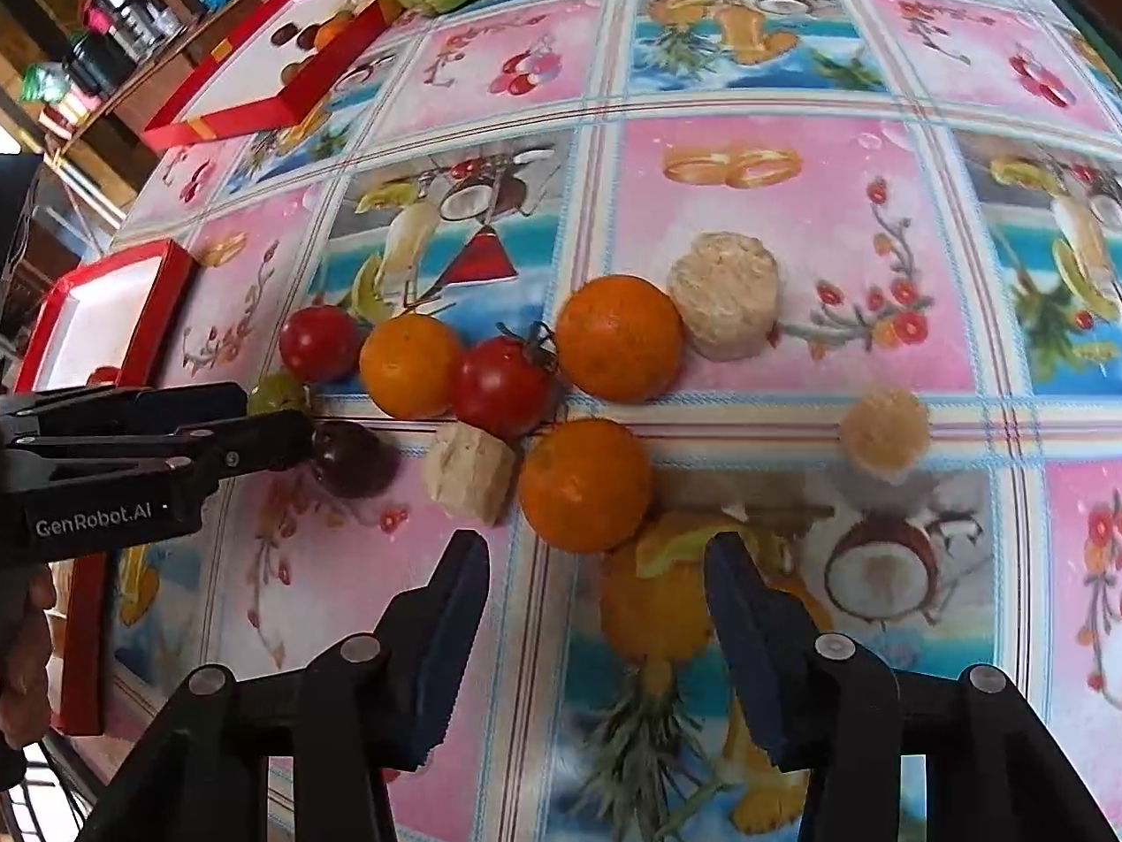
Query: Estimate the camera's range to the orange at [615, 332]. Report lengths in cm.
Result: 14.1
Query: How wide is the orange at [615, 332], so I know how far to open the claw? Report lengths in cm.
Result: 3.5
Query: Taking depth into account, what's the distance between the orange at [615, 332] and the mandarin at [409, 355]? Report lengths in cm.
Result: 6.4
